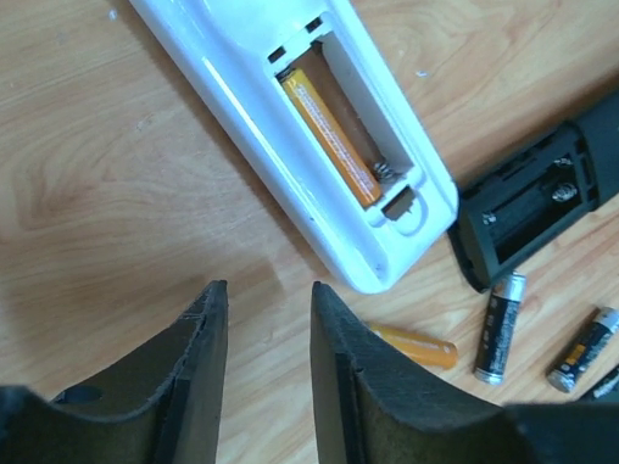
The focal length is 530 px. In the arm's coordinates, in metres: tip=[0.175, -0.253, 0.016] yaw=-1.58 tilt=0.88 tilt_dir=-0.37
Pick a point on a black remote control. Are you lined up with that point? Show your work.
Black remote control: pixel (589, 167)
Going straight down, the gripper lands at: (252, 286)
Offset right in the picture ≈ 0.130 m
Offset up in the picture ≈ 0.039 m
Picture right, in the arm's axes = (cos(yaw), sin(yaw)) = (cos(-1.58), sin(-1.58)) = (-0.009, -1.000)
Picture up, in the arm's axes = (-sin(yaw), cos(yaw)) = (1.000, -0.009)
Move = offset right × picture right + offset up × picture up = 0.130 × (-0.009, -1.000) + 0.039 × (1.000, -0.009) = (0.038, -0.130) m
Goal = tip + move = (0.175, -0.253) + (0.038, -0.130) = (0.213, -0.383) m
Distance to move = √(0.038² + (-0.130)²) = 0.135 m
Lined up (within 0.02 m)? 0.135 ≥ 0.02, so no
